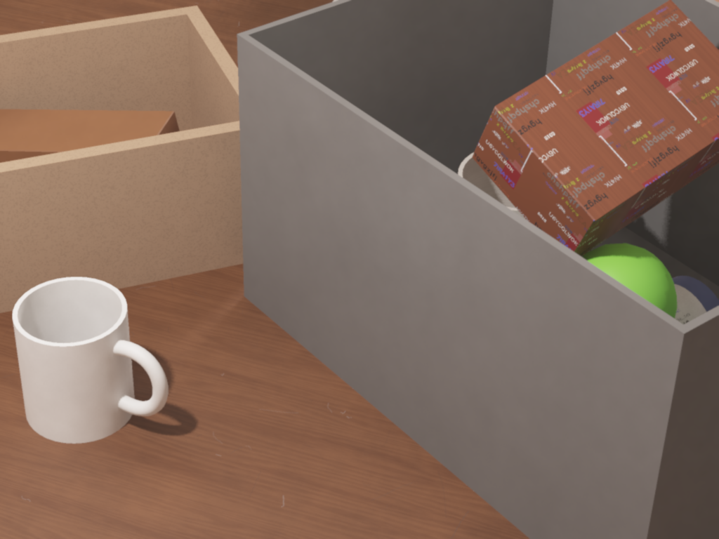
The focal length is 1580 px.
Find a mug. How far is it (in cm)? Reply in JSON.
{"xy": [83, 372], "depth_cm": 101.8}
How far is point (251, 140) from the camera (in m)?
1.09
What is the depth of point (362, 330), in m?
1.06
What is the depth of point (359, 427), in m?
1.07
